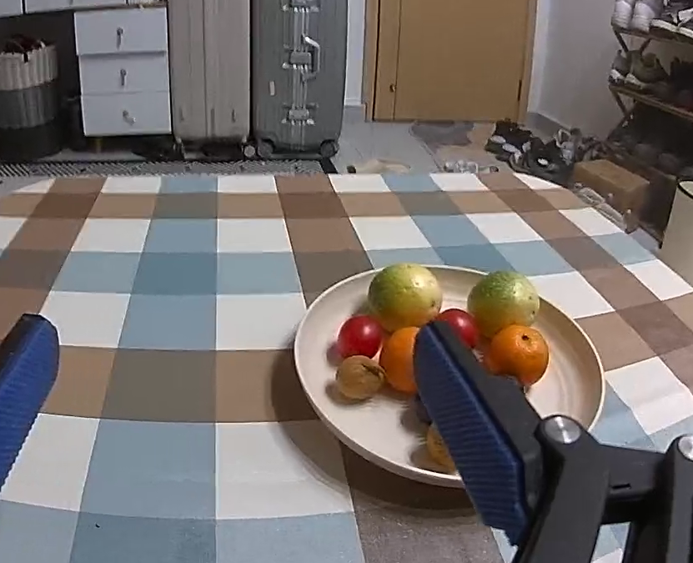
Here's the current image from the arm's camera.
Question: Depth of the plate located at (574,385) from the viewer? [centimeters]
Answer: 32.4

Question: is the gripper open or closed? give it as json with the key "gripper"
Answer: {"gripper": "open"}

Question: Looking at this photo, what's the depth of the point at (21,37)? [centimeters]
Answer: 163.0

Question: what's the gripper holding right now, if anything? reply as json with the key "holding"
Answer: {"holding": null}

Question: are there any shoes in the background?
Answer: yes, on the right

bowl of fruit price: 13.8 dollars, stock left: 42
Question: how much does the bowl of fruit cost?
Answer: the bowl of fruit costs 13.8 dollars.

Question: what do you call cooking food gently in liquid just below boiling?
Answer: simmering

